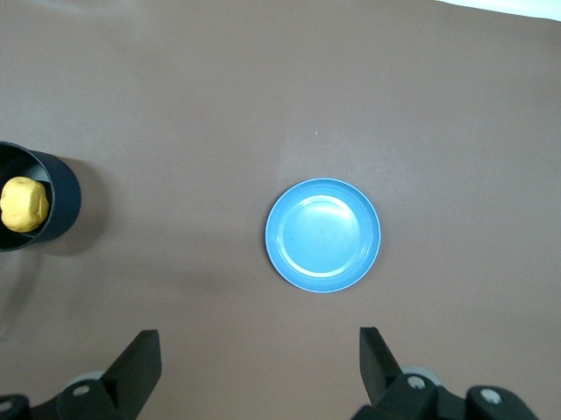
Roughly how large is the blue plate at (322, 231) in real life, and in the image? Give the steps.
Actual size ≈ 19.7 cm
Opposite edges: (323, 178), (323, 291)
Apparent size = 291 - 178 = 113 px
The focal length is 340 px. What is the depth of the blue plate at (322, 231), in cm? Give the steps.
Distance = focal length · actual size / apparent size = 340 · 19.7 / 113 = 59.3 cm
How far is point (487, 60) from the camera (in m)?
0.593
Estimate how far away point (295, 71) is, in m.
0.592
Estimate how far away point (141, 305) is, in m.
0.606
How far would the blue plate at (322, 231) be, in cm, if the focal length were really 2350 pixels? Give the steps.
Distance = focal length · actual size / apparent size = 2350 · 19.7 / 113 = 409.7 cm
